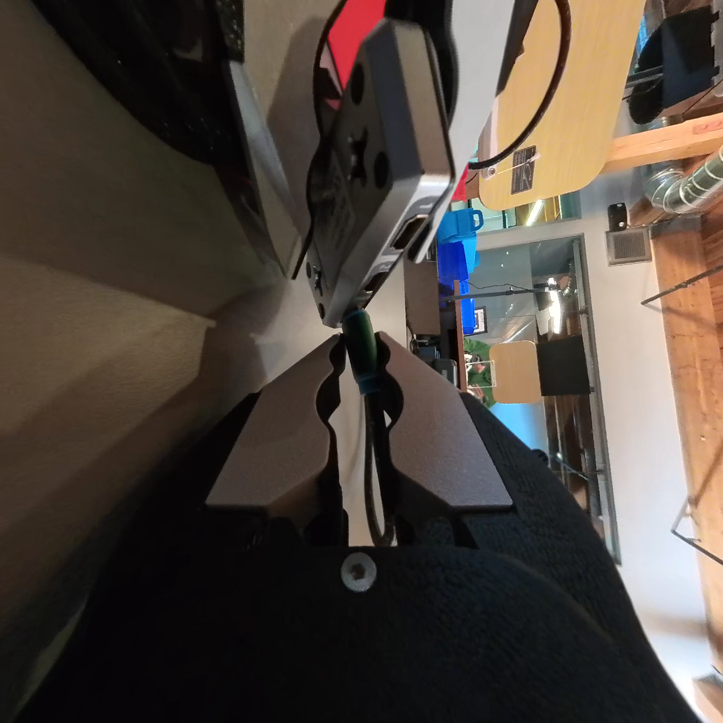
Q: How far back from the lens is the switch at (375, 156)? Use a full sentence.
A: The distance between the lens and the switch at (375, 156) is 2.8 inches.
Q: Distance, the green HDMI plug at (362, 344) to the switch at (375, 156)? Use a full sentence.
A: The distance separating the green HDMI plug at (362, 344) and the switch at (375, 156) is roughly 2.5 inches.
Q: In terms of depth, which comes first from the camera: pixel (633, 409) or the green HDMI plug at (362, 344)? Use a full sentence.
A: In the depth comparison of pixel (633, 409) and the green HDMI plug at (362, 344), the closer one is the green HDMI plug at (362, 344).
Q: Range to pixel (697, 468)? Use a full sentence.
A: The camera is separated from pixel (697, 468) by 120.3 inches.
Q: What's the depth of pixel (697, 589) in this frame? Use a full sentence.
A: The camera sees pixel (697, 589) at a depth of 119.4 inches.
